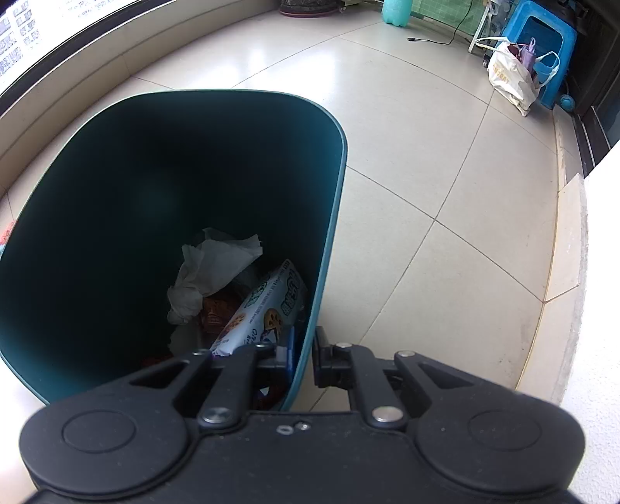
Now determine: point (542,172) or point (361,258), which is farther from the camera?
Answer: Point (542,172)
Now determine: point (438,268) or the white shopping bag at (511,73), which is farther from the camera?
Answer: The white shopping bag at (511,73)
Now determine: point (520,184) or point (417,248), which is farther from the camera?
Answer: Point (520,184)
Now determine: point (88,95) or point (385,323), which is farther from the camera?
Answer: Point (88,95)
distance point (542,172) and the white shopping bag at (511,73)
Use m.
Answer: About 0.395 metres
